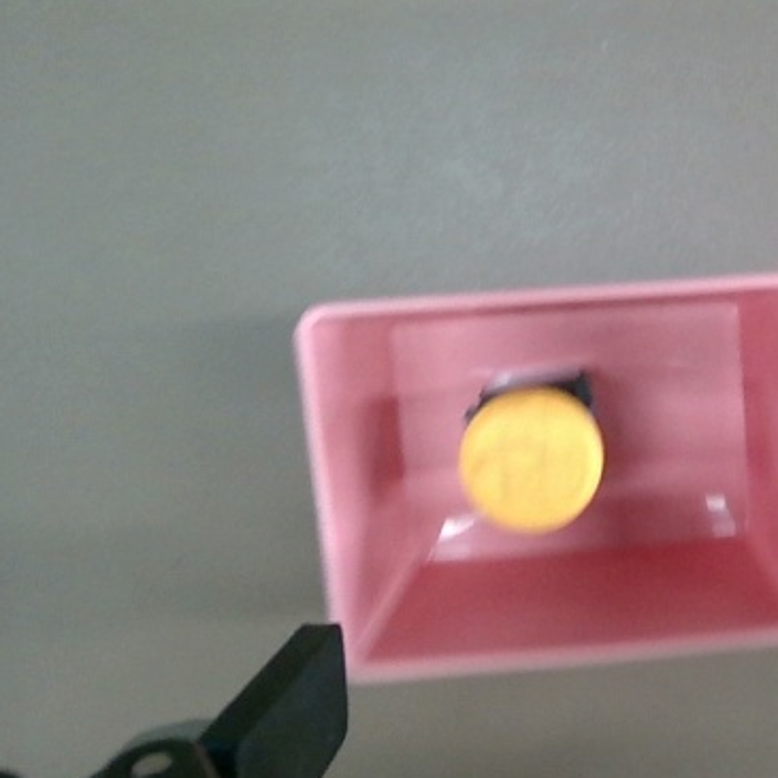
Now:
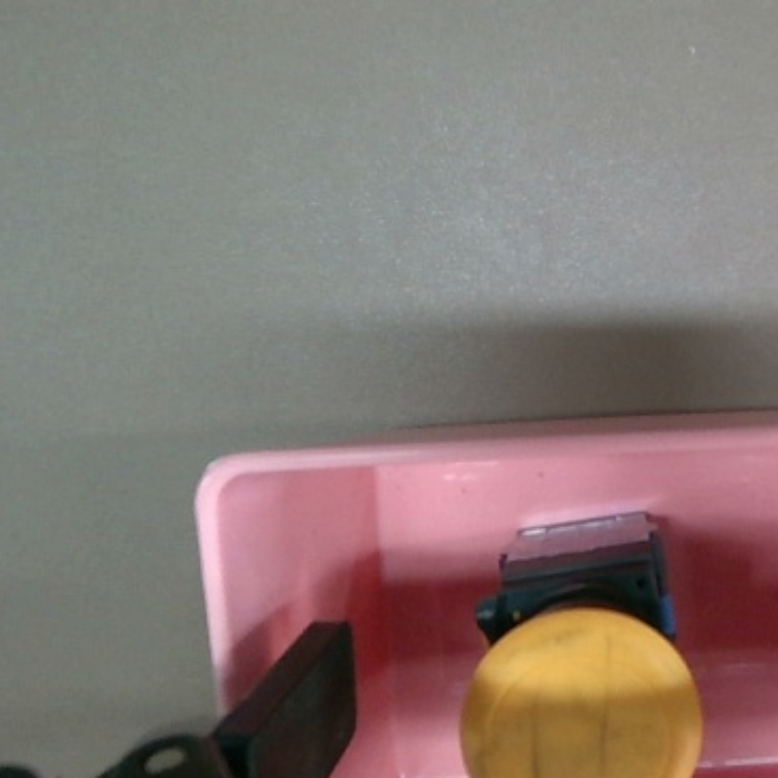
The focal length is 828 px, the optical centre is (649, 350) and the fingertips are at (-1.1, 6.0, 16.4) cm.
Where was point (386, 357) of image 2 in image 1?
[396, 262]
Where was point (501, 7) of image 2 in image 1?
[469, 15]
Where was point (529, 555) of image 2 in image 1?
[501, 386]
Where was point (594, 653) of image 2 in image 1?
[536, 411]
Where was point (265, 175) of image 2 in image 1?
[307, 137]
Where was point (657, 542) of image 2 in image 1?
[584, 376]
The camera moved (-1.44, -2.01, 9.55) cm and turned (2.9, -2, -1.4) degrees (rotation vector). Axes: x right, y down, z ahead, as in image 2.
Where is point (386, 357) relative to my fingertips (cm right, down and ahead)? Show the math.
Match in image 1: (396, 262)
Lens distortion: small
With the camera's turn undone = (396, 262) rotated by (-2.9, 2, 1.4) degrees = (430, 299)
Disparity in y = 299 - 357 = -58 px
Pixels from centre = 299 - 350 = -51 px
Depth = (focal length * move down - pixels from centre * move ahead) / disparity = (828 * (-2.01) - (-51) * 9.55) / (-58) = (-1664.28 - (-487.05)) / (-58) = -1177.23 / (-58) = 20.3 cm
Right of the camera = (x - centre x) * depth / focal length = (386 - 649) * 20.3 / 828 = -6.4 cm
Down from the camera = (y - centre y) * depth / focal length = (357 - 350) * 20.3 / 828 = 0.2 cm
Offset = (right, down, depth) - fingertips = (-6.4, 0.2, 20.3) - (-1.1, 6.0, 16.4) = (-5.3, -5.8, 3.9) cm
Would closing now pinch that exact spot? no
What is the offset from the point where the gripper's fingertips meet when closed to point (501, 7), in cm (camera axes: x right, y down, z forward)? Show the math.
Match in image 1: (469, 15)
Lens distortion: small
With the camera's turn undone = (469, 15) rotated by (-2.9, 2, 1.4) degrees = (510, 61)
Disparity in y = 61 - 7 = 54 px
Pixels from centre = 61 - 350 = -289 px
Depth = (focal length * move down - pixels from centre * move ahead) / disparity = (828 * (-2.01) - (-289) * 9.55) / 54 = (-1664.28 - (-2759.95)) / 54 = 1095.67 / 54 = 20.3 cm
Right of the camera = (x - centre x) * depth / focal length = (501 - 649) * 20.3 / 828 = -3.6 cm
Down from the camera = (y - centre y) * depth / focal length = (7 - 350) * 20.3 / 828 = -8.4 cm
Offset = (right, down, depth) - fingertips = (-3.6, -8.4, 20.3) - (-1.1, 6.0, 16.4) = (-2.5, -14.4, 3.9) cm
Would closing now pinch that exact spot? no
